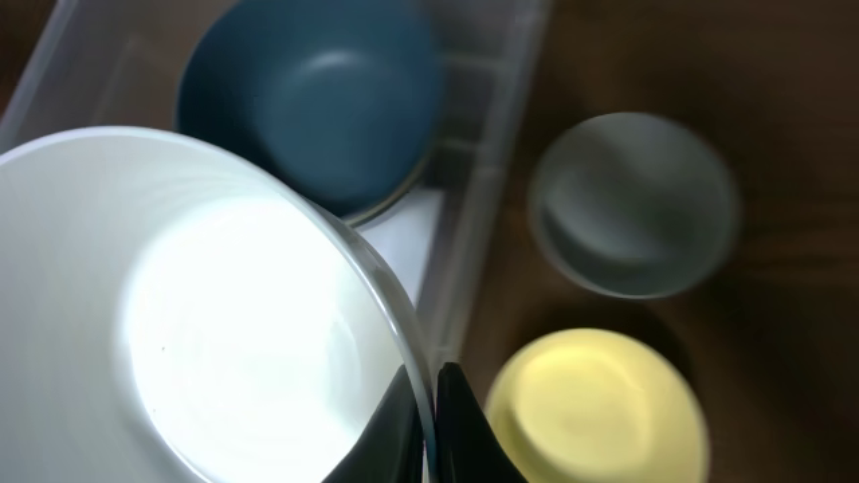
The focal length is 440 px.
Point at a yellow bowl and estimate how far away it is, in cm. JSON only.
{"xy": [595, 416], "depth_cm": 28.7}
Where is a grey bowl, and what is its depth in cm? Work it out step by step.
Location: (634, 200)
Edge pixels: (529, 205), (738, 205)
Size in the image = 738 - 529 = 209 px
Actual size ≈ 14.4 cm
Distance = focal length · actual size / size in the image = 440 · 14.4 / 209 = 30.3 cm
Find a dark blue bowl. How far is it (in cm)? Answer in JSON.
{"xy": [312, 86], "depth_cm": 32.4}
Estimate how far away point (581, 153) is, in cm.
32.5
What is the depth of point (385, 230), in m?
0.329
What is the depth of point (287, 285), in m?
0.115
